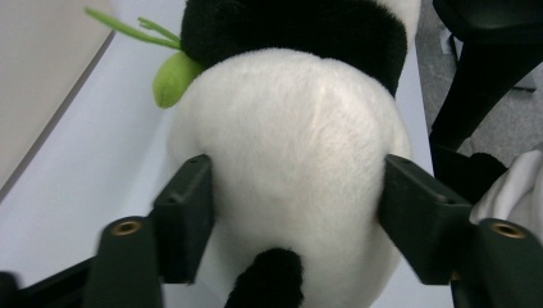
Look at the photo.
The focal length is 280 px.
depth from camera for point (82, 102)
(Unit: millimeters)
Approximately 245 mm.
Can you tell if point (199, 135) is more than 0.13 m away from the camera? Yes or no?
No.
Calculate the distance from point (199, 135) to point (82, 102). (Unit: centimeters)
Approximately 21.0 cm.
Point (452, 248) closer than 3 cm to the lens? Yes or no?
No.
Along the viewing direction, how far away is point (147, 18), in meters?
Approximately 0.295 m.
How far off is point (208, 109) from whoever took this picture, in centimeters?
Approximately 9.4 cm.
